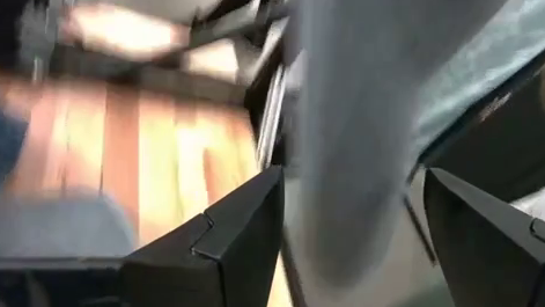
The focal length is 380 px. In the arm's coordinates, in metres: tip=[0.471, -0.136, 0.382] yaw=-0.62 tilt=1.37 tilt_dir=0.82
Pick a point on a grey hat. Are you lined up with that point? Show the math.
Grey hat: at (365, 87)
Going straight down, the gripper lands at: (355, 190)
Offset right in the picture: about -0.016 m (measured in the arm's xy plane; from this camera angle, the point appears right of the landing spot)
Offset up in the picture: about 0.005 m
Picture right, in the arm's axes = (cos(yaw), sin(yaw)) = (cos(-0.62), sin(-0.62)) = (0.814, -0.581)
Picture up, in the arm's axes = (-sin(yaw), cos(yaw)) = (0.581, 0.814)
Move = offset right * picture right + offset up * picture up = -0.016 * (0.814, -0.581) + 0.005 * (0.581, 0.814) = (-0.010, 0.013) m
New position = tip + move = (0.471, -0.136) + (-0.010, 0.013) = (0.461, -0.123) m
Distance to move = sqrt((-0.010)^2 + 0.013^2) = 0.016 m
Lined up (within 0.02 m)? 0.016 < 0.02, so yes
